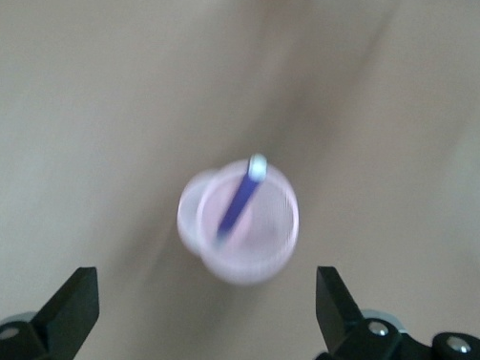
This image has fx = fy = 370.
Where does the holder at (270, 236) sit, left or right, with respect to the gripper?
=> right
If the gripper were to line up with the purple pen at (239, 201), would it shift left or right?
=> right
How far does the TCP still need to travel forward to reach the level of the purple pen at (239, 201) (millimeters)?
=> 159 millimeters
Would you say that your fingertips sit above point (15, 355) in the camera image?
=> yes
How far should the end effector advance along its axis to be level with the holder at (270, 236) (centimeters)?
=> 22.5 centimeters
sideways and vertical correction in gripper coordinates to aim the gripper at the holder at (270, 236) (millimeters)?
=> right 52 millimeters / down 66 millimeters
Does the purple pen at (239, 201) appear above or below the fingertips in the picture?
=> above
